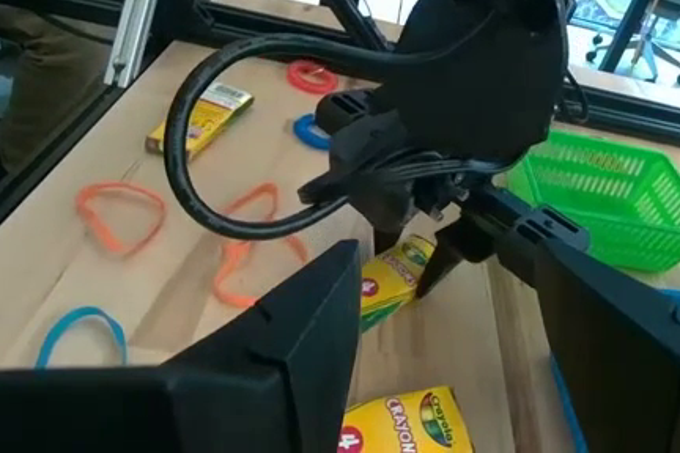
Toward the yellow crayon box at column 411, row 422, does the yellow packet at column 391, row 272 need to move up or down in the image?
Down

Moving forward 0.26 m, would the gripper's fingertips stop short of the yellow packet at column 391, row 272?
No

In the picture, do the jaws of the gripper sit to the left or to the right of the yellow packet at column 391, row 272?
Right

